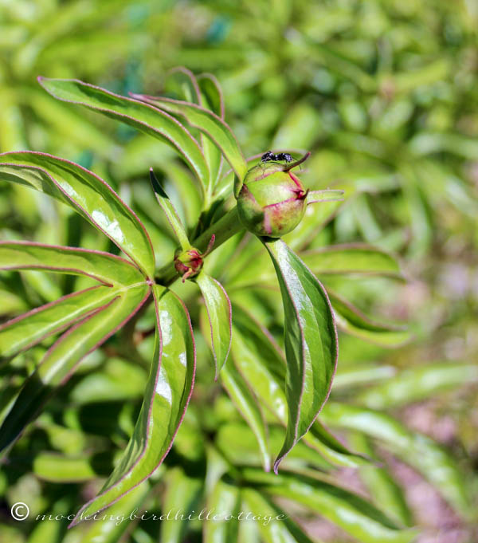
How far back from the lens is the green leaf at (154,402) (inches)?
8.5
